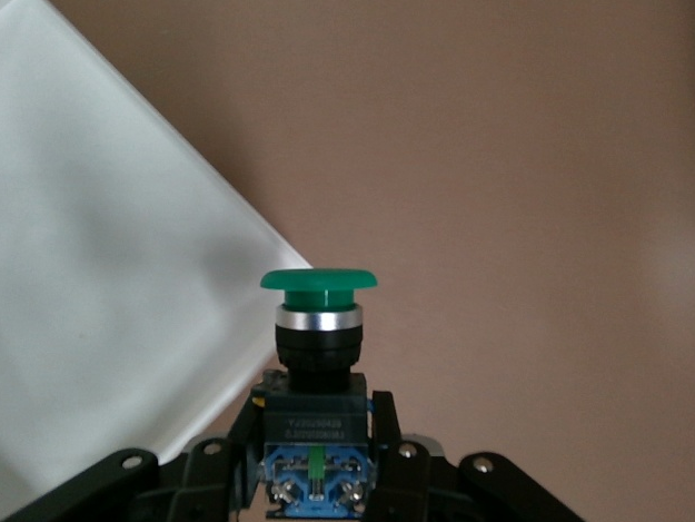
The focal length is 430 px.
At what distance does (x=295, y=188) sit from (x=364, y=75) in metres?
0.11

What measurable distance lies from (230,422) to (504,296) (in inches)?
9.77

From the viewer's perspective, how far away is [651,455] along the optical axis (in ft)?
1.33

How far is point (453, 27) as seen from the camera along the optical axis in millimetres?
359

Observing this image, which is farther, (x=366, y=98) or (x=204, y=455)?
(x=366, y=98)

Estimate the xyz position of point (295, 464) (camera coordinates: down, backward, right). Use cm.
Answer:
(6.3, -13.3, -1.6)

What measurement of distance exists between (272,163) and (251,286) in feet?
0.40

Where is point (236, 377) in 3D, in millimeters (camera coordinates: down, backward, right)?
(73, -270, -70)

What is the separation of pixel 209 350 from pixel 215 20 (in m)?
0.26

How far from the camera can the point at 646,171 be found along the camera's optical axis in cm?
38.8

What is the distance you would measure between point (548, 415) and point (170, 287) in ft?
1.12

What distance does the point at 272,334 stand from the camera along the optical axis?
0.895ft

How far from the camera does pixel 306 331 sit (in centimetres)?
13.6

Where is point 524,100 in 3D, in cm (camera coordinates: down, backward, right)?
(-13.9, -37.0, 15.4)

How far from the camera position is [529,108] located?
1.218ft

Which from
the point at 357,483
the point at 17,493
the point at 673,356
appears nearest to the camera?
the point at 357,483

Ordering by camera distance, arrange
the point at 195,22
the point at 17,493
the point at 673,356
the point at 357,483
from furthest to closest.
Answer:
the point at 673,356 → the point at 195,22 → the point at 17,493 → the point at 357,483

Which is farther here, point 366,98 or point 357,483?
point 366,98

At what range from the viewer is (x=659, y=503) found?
1.340ft

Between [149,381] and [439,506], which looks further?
[149,381]

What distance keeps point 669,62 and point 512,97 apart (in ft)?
0.51

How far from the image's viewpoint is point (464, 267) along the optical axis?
0.37m

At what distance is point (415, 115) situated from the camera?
36.0cm
